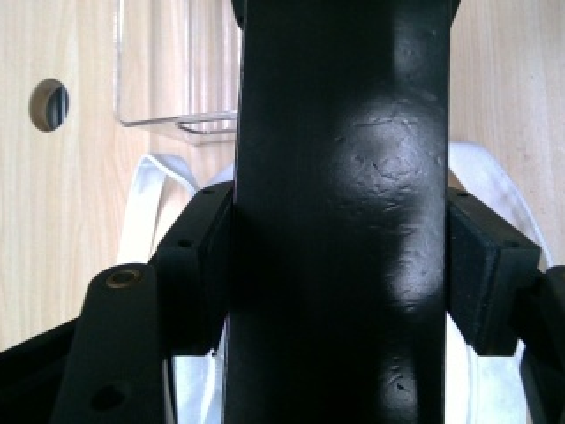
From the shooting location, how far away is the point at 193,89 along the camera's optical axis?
12.49 inches

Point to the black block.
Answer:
[339,212]

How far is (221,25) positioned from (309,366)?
29.6cm

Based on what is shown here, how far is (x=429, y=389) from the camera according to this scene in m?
0.082

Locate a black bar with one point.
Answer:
(339, 133)

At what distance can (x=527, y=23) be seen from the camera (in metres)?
0.233

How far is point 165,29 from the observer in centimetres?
32.7

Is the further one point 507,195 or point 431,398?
point 507,195

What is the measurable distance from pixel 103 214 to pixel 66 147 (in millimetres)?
75

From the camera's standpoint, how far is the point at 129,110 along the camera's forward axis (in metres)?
0.339

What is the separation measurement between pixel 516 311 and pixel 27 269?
42.2 cm

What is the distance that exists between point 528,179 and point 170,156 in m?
0.238

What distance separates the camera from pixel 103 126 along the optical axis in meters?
0.349

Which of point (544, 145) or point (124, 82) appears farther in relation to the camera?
point (124, 82)

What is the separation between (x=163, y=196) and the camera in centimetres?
32.7

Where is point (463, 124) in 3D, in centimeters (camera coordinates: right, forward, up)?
(12.0, 24.6, 5.8)

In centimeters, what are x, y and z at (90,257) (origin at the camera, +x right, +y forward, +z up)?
(-17.0, 35.2, -4.0)

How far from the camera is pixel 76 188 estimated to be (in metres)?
0.359

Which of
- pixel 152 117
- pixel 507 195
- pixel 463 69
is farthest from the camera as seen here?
pixel 152 117
